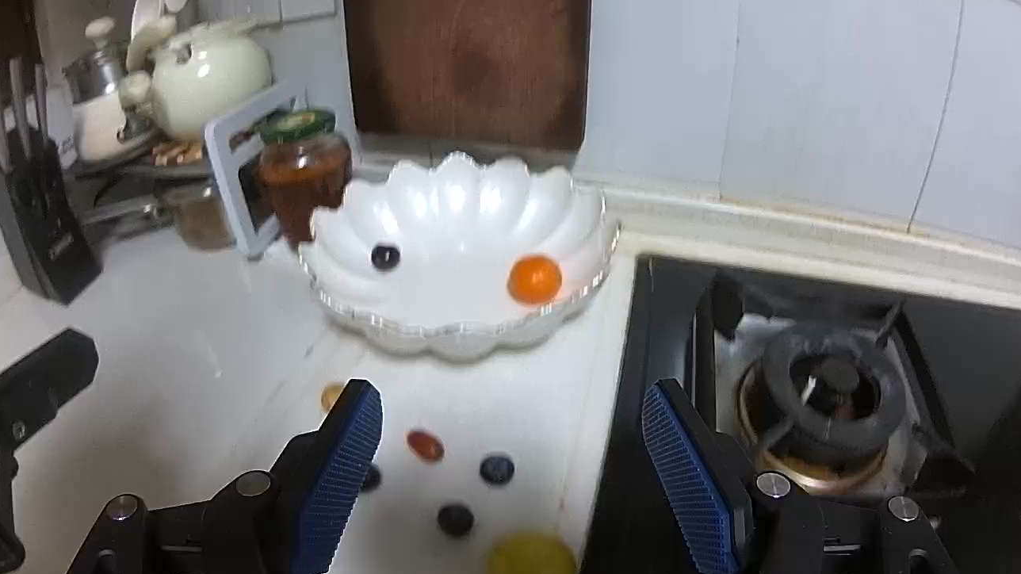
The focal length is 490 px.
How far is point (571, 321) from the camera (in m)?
0.42
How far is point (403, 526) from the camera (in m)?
0.26
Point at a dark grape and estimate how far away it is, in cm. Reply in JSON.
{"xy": [386, 256], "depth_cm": 46.1}
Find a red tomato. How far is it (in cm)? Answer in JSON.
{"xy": [423, 445], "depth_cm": 30.3}
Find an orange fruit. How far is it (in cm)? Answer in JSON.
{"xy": [535, 280], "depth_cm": 40.7}
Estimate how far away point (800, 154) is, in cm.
44.5
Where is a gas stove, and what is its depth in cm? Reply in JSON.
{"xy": [823, 405], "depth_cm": 27.2}
